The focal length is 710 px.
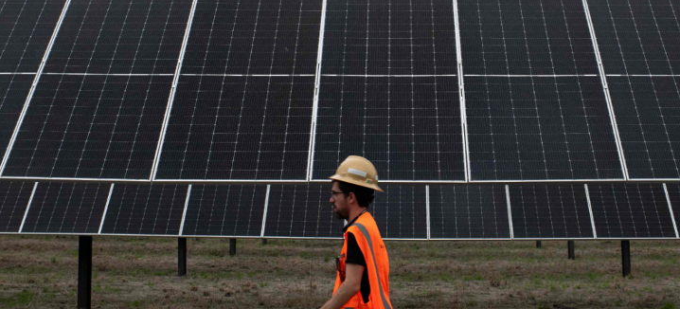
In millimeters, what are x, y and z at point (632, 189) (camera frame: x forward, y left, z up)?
(15376, -6406, -757)

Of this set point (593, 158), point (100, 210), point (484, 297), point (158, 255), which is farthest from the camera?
point (158, 255)

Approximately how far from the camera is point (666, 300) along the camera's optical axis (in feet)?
52.0

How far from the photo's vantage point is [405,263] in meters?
26.3

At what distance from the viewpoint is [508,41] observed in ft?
44.0

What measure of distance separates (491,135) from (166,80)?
5.83 meters

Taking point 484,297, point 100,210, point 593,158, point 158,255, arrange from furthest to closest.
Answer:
point 158,255 > point 484,297 > point 100,210 > point 593,158

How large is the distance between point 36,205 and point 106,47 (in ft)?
10.5

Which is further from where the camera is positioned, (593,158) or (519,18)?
(519,18)

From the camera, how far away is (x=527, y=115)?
11.9 m

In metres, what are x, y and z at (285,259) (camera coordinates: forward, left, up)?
(27.12, 2.06, -3.98)

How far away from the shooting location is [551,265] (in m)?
24.6

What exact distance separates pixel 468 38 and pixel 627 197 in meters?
5.10

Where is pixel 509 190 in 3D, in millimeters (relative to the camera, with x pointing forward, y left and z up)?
(15051, -3607, -777)

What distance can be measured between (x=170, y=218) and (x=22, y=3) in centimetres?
588

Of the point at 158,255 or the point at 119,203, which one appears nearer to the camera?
the point at 119,203

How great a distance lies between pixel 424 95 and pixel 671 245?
1159 inches

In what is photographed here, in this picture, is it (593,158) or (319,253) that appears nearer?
(593,158)

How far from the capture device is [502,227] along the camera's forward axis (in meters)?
12.7

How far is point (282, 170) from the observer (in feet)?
35.7

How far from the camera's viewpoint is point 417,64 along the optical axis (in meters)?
12.9

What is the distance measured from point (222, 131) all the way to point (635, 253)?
79.7 feet

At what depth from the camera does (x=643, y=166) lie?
1077cm
